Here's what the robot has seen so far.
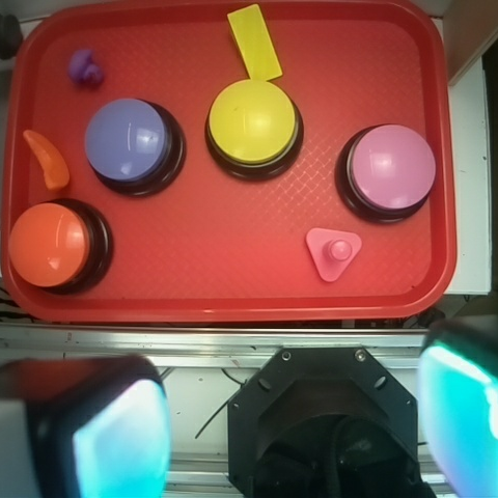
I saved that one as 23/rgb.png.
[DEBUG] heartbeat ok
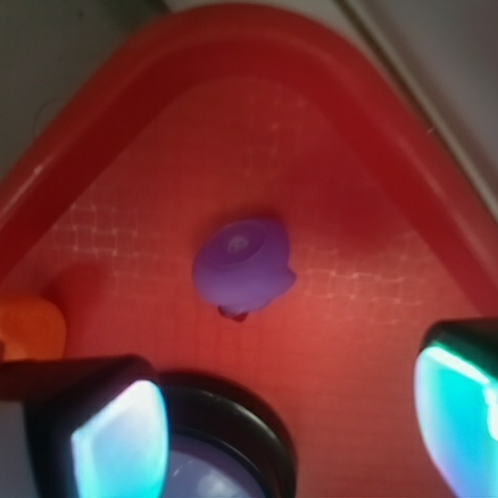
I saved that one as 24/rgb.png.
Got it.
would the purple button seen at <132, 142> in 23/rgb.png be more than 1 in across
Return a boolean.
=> true
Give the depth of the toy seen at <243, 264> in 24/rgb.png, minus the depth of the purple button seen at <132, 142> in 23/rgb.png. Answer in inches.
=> -6.4
